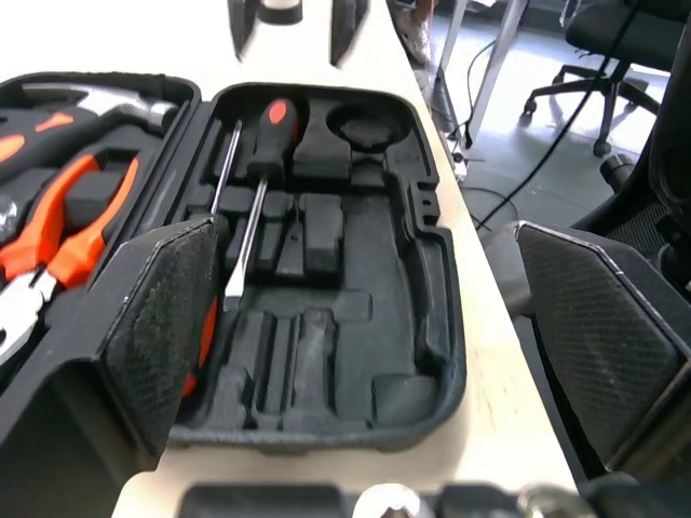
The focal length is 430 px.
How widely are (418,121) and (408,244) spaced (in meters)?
0.103

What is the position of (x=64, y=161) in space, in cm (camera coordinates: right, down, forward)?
(-16.7, -5.7, 24.8)

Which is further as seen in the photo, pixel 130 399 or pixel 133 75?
pixel 133 75

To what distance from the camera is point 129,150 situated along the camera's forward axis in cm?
25.8

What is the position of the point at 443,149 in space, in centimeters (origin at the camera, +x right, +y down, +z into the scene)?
(8.6, -9.6, 37.6)

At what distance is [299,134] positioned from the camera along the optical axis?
28.4cm

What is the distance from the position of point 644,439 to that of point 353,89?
278 millimetres

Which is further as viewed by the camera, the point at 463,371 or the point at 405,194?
the point at 405,194

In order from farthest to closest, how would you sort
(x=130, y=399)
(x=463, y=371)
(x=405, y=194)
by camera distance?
(x=405, y=194) > (x=463, y=371) > (x=130, y=399)

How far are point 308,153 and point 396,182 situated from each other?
5.7 cm

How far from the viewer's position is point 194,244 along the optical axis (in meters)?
0.085

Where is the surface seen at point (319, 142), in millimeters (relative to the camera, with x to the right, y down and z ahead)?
(-17, -72, 264)

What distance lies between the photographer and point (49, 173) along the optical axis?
232mm

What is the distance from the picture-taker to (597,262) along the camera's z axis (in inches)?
2.82

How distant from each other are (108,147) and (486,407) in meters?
0.261

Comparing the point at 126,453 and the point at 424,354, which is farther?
the point at 424,354

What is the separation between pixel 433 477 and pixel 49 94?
1.083 ft

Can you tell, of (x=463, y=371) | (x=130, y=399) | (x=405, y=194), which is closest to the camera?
(x=130, y=399)

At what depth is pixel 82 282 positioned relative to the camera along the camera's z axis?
19.2 cm

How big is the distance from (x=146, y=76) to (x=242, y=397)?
0.786ft

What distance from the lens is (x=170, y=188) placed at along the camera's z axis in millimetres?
222

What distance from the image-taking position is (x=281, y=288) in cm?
21.2

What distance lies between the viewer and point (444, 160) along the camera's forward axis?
364mm
